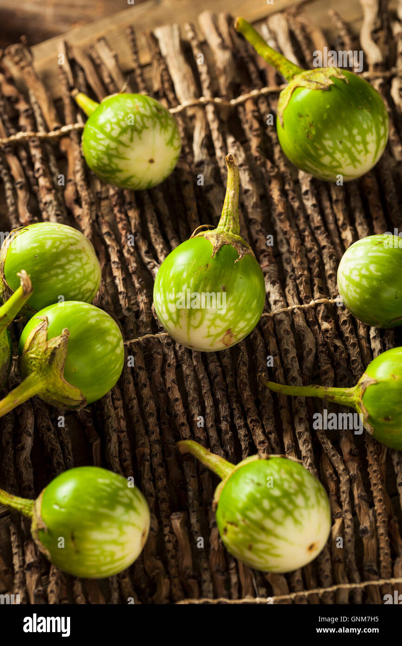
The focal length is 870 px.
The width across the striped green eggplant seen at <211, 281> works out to 3.8 cm.
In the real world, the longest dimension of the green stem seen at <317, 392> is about 3.4 cm.
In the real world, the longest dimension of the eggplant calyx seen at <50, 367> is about 3.2 cm.
